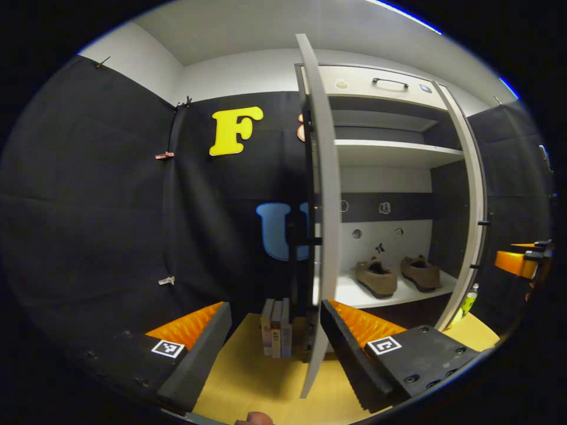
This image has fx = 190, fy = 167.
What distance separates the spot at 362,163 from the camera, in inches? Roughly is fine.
24 inches

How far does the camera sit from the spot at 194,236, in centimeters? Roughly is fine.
90 centimeters

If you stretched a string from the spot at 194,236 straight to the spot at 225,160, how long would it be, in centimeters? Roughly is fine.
48 centimeters

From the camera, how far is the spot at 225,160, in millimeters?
930 millimeters

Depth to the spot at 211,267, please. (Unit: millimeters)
923 millimeters

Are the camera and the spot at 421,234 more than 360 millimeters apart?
Yes

